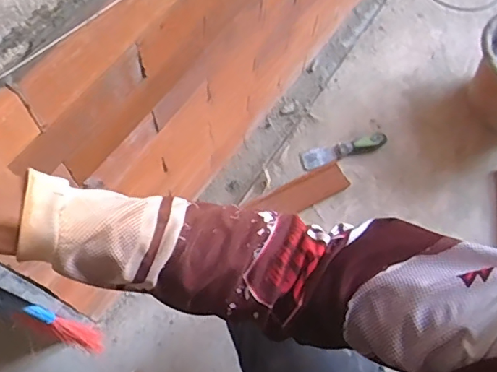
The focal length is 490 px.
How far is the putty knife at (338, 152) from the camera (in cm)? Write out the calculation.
Edge pixels: (300, 163), (386, 137)
Real span parallel to the image plane ≈ 19.3 cm
Apparent span = √((386 − 300)² + (163 − 137)²) = 90 px
Distance = focal length × real span / apparent span = 490 × 19.3 / 90 = 105.1 cm
